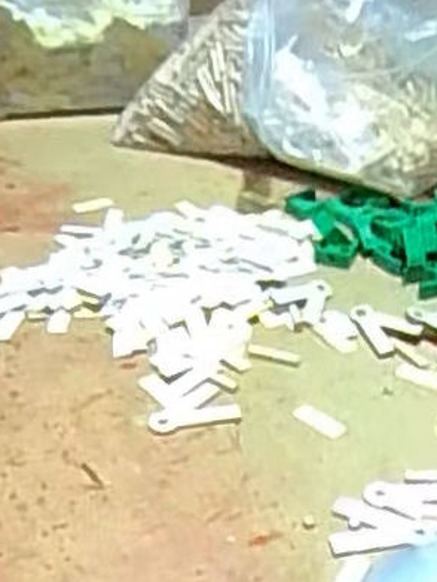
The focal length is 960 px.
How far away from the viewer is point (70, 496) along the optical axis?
437 mm

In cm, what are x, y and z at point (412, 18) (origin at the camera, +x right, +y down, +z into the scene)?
(15.4, -21.5, 77.5)

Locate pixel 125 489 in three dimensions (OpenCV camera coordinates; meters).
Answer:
(-0.043, 0.092, 0.443)

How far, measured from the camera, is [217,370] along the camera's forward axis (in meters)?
0.51

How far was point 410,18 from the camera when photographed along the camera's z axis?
2.531 feet

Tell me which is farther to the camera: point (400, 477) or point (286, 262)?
point (286, 262)

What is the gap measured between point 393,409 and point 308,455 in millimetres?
58

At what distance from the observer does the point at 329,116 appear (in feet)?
2.21

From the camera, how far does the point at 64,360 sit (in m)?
0.53

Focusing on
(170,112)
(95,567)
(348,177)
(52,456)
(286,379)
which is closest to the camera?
(95,567)

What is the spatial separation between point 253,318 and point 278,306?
1.9cm

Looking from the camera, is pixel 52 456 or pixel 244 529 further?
pixel 52 456

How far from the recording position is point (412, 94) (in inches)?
29.83

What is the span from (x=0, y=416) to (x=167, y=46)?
0.39 meters

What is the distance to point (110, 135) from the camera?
78.2cm

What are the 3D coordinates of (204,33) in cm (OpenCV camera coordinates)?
(-1.0, -19.4, 74.5)

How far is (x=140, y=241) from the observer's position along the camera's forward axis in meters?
0.61

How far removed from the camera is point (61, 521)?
0.42 m

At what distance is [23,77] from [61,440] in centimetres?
41.6

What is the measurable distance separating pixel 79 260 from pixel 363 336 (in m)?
0.19

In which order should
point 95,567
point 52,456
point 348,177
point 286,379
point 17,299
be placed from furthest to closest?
point 348,177 > point 17,299 > point 286,379 > point 52,456 > point 95,567

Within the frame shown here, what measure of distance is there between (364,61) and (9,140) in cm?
29.1

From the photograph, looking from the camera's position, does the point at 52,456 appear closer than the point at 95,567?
No
